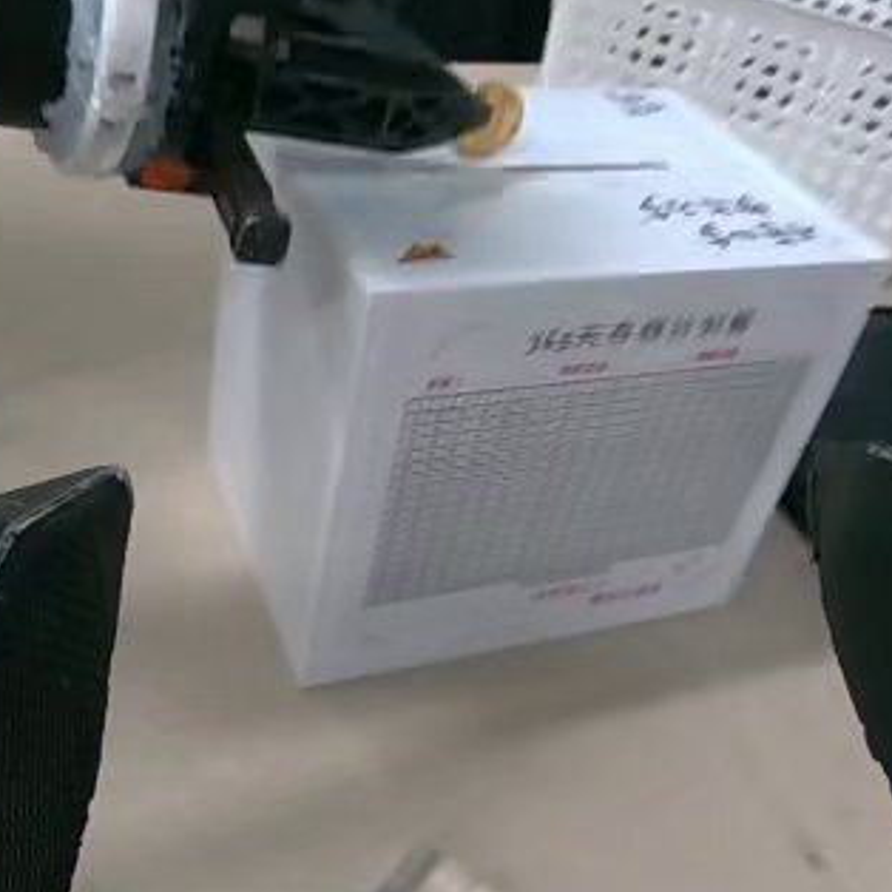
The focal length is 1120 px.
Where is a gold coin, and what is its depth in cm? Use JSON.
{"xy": [490, 140], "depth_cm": 31.2}
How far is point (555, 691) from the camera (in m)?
0.36
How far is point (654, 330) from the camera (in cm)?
28.6
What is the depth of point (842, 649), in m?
0.10
